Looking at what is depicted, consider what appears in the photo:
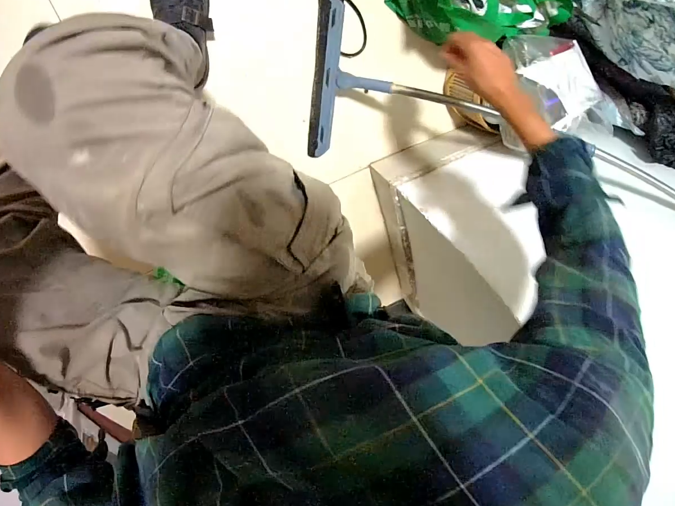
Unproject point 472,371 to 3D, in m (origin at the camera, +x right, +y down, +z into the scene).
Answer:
(0.091, 0.076, 0.207)

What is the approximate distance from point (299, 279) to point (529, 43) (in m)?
0.622

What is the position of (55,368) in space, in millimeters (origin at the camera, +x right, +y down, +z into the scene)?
(-247, 105, 220)

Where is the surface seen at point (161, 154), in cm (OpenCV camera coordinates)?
(-9.7, -5.6, 17.2)

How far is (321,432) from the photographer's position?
0.192m

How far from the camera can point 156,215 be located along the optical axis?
183 millimetres

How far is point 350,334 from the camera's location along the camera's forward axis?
28.8cm

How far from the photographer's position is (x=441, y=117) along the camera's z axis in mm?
798

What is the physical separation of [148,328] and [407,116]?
70.8 cm

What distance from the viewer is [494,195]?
25.54 inches

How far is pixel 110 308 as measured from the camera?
0.961 ft

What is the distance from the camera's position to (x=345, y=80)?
602mm

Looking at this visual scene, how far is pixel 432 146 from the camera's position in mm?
794

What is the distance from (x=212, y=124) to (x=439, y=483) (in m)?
0.254

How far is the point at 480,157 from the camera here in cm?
74.0
